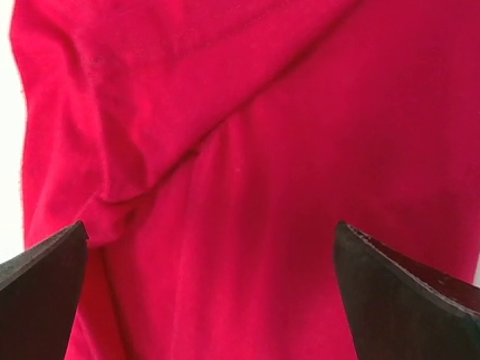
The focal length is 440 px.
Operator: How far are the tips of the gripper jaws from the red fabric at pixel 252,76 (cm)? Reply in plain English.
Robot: The distance from the fingertips to the red fabric at pixel 252,76 is 6 centimeters.
